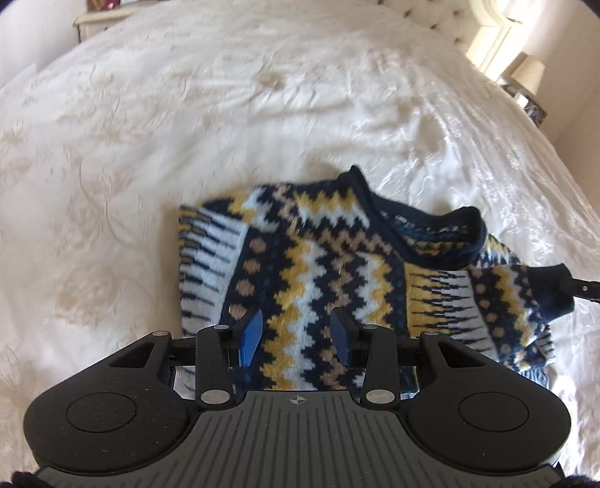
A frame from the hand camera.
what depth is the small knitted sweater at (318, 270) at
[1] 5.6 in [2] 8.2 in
2
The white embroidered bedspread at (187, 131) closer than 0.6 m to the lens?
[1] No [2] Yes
2
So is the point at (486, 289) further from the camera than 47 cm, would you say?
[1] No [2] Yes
1
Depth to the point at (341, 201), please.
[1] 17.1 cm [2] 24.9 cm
2
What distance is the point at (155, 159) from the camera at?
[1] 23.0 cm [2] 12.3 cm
1
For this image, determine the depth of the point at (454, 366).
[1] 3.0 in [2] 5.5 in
1
